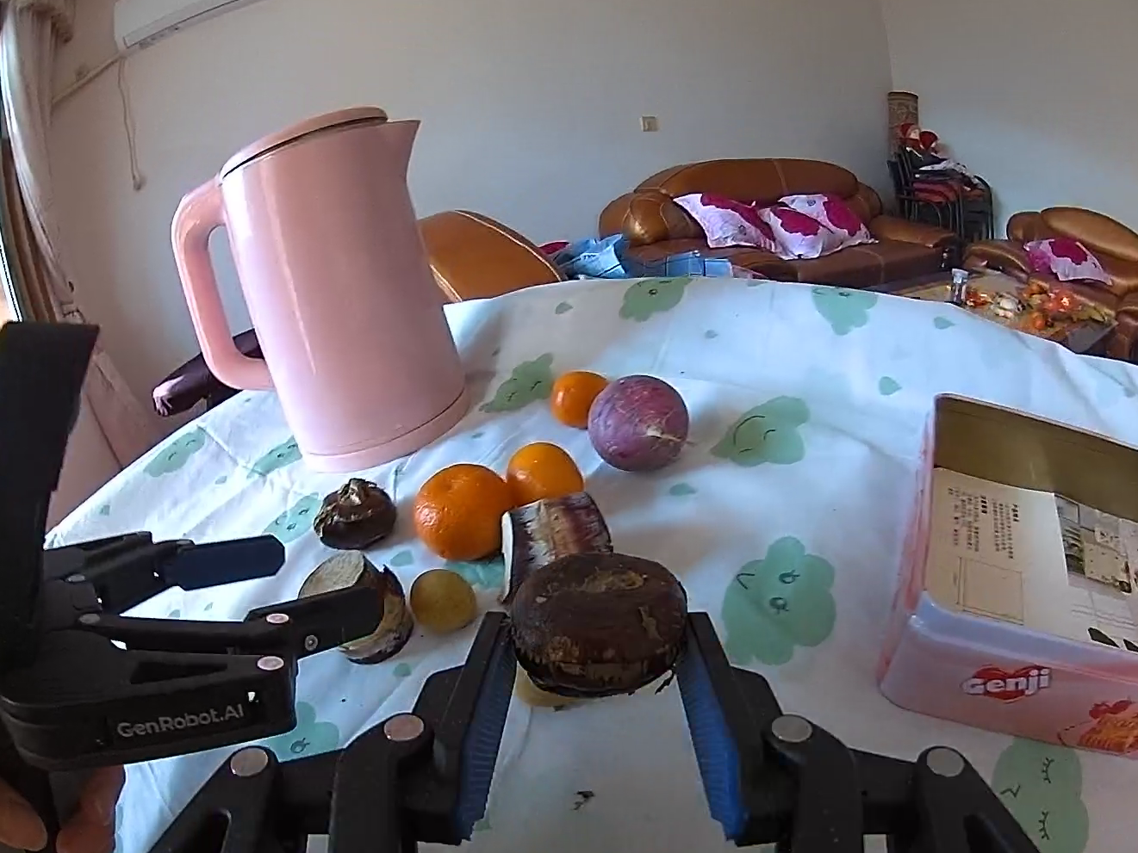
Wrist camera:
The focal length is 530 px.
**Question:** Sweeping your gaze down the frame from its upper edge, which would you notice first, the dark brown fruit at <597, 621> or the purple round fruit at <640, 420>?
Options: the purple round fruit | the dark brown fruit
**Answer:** the purple round fruit

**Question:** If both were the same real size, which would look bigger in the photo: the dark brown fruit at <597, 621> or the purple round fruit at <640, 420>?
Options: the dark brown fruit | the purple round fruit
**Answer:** the dark brown fruit

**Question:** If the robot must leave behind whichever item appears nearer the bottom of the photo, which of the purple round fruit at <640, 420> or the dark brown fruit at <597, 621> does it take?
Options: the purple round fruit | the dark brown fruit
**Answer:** the purple round fruit

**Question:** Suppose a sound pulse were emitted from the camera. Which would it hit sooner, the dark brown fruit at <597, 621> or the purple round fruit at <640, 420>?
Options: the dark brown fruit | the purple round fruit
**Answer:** the dark brown fruit

